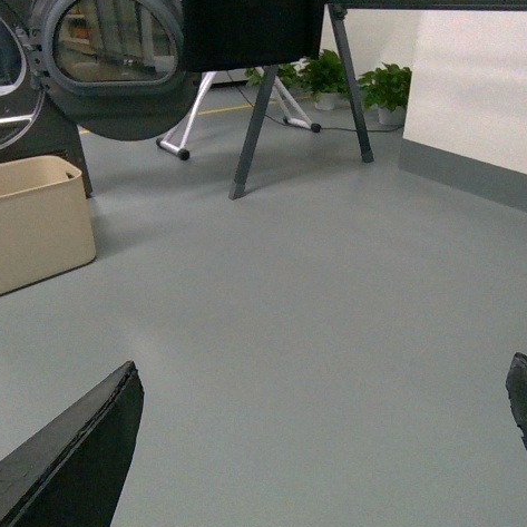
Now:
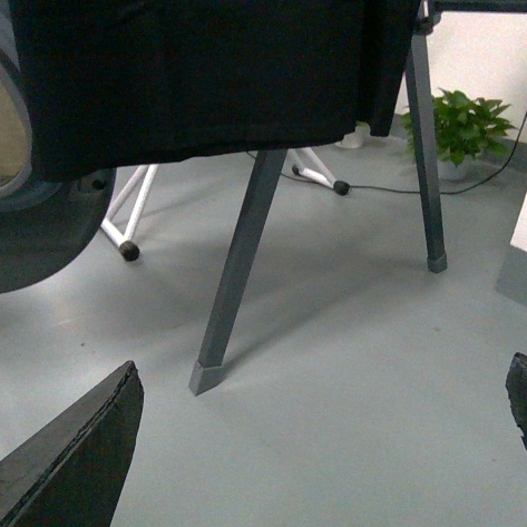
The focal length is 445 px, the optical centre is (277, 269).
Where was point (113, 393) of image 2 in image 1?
on the gripper
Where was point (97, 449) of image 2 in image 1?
on the gripper
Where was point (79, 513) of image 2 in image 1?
on the gripper
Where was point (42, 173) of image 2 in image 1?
moved
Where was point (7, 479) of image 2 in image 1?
on the gripper
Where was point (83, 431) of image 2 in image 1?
on the gripper
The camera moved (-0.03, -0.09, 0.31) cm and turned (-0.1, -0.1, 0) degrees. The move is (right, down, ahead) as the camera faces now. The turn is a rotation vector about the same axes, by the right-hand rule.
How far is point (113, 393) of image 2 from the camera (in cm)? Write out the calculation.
Match in image 1: it moves with the camera, so can't triangulate
Estimated depth ≈ 8.5 cm
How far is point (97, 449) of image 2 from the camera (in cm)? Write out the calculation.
Match in image 1: it moves with the camera, so can't triangulate
Estimated depth ≈ 7.9 cm
